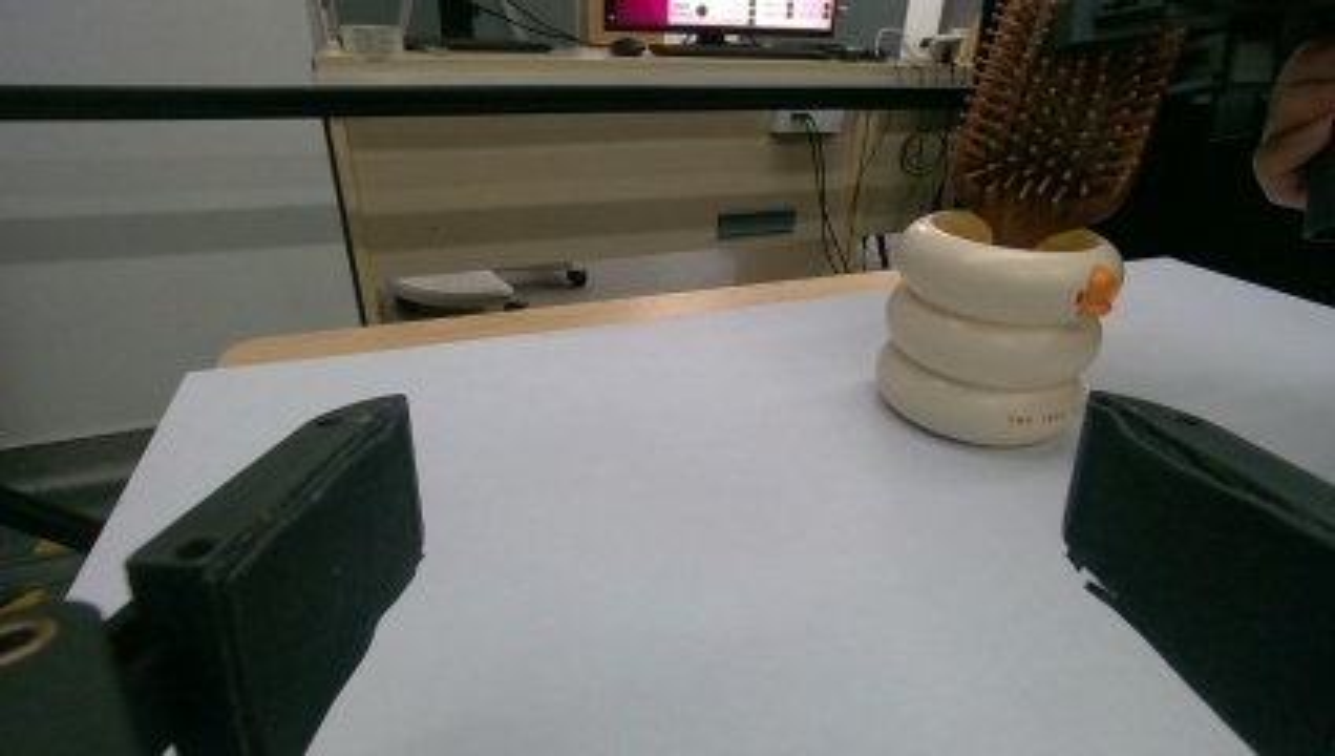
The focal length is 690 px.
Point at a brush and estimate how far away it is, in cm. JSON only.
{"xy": [1062, 102], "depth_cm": 31.4}
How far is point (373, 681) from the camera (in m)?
0.210
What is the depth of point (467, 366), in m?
0.401
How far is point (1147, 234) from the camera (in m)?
1.063
